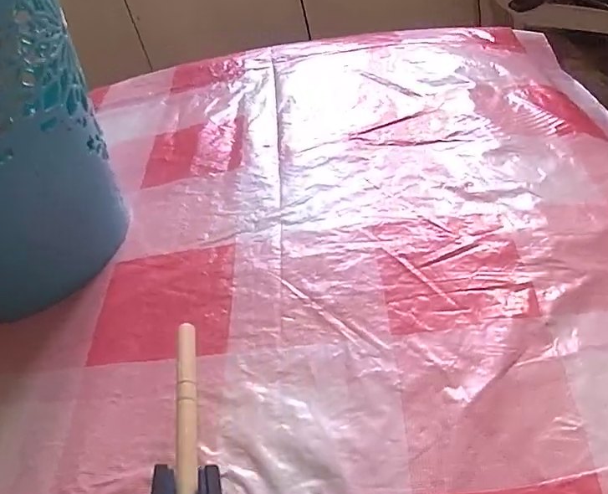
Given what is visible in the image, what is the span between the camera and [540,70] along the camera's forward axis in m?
0.308

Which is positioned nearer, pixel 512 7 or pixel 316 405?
pixel 316 405

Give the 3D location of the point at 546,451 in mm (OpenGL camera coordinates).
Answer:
(71, -52, -125)

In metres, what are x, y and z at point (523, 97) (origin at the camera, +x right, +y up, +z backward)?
(0.131, 0.092, -0.276)

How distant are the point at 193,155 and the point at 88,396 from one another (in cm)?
15.2

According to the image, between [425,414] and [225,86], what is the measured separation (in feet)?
0.864

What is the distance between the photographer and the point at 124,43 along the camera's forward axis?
108.0cm

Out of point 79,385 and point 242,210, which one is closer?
point 79,385

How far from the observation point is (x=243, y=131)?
0.935ft

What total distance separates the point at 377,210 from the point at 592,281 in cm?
9.2

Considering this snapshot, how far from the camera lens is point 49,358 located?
0.178 metres

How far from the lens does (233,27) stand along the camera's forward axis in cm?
105.4

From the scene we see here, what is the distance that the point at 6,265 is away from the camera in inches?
7.06

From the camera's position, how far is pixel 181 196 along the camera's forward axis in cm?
24.6

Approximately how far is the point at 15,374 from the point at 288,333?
4.27 inches

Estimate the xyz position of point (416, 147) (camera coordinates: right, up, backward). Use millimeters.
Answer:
(56, 50, -247)

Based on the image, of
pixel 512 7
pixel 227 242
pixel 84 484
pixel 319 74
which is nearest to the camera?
pixel 84 484

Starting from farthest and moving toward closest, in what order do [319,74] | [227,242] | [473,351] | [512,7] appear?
[512,7], [319,74], [227,242], [473,351]

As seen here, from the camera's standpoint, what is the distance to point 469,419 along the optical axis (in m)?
0.137

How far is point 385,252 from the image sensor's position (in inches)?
7.70

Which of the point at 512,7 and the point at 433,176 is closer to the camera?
the point at 433,176

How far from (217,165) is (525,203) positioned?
15.0 centimetres

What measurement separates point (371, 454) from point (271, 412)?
0.034m
